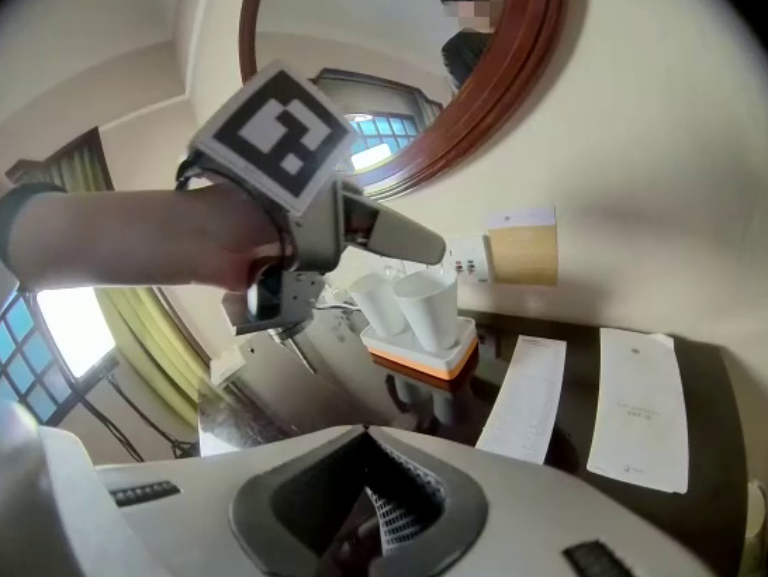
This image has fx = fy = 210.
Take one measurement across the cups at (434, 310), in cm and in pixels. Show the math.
Actual size ≈ 6.5 cm
Endpoints: (402, 312), (455, 310)
Apparent size = √((455 - 402)² + (312 - 310)²) = 53 px
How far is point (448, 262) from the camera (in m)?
0.378
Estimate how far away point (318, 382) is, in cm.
38.7
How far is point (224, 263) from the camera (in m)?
0.108
